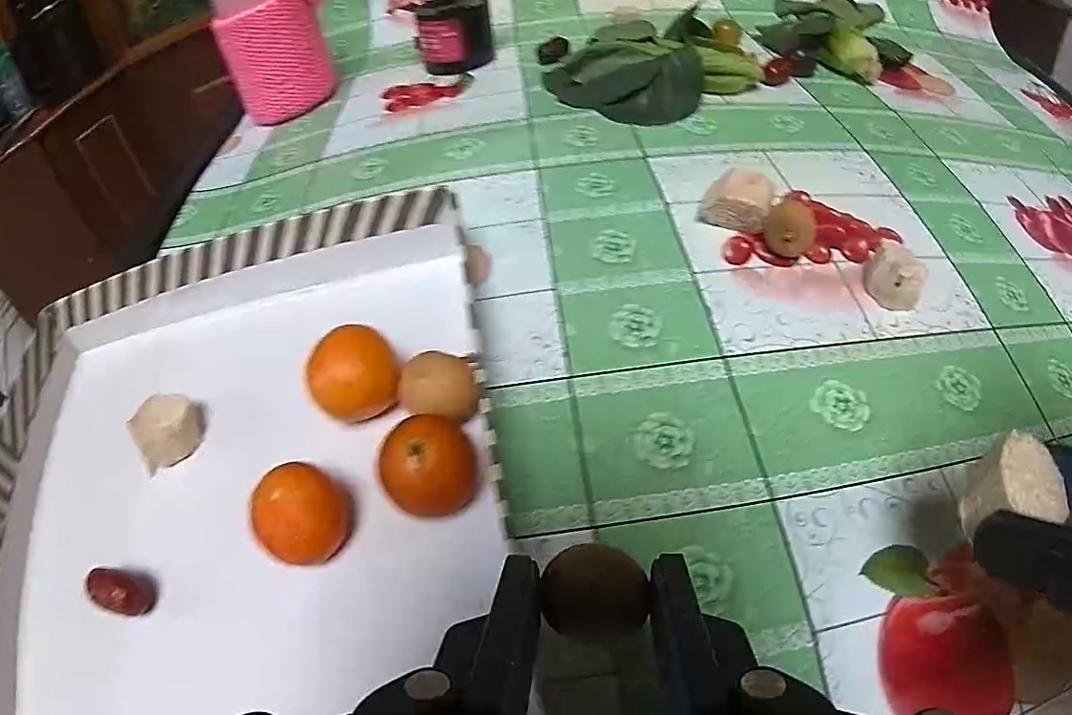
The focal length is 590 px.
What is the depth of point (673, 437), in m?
0.198
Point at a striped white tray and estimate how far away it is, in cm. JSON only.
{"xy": [200, 670], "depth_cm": 14.8}
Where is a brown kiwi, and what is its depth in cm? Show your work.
Position in the image: (594, 592)
Edge pixels: (587, 543), (603, 640)
Span in the image = √((603 - 587)² + (640 - 543)²) = 98 px
Real span ≈ 2.0 cm
Depth = focal length · real span / span in the image = 590 · 2.0 / 98 = 12.0 cm
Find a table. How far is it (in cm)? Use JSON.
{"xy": [813, 386], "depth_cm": 20.7}
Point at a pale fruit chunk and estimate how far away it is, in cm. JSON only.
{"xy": [165, 432], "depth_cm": 17.9}
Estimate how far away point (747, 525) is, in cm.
17.8
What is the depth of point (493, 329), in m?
0.228
